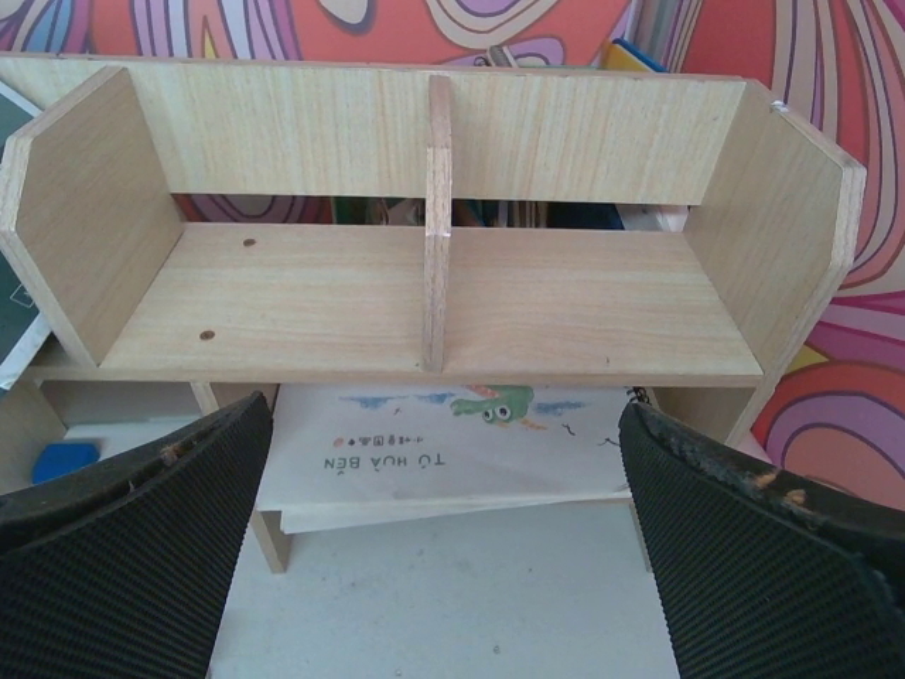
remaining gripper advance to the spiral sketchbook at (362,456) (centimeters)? 11 cm.
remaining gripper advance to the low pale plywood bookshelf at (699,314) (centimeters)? 16 cm.
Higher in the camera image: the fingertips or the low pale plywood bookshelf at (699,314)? The low pale plywood bookshelf at (699,314).
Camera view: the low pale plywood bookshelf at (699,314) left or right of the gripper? Right.
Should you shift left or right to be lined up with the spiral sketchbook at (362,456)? Left.
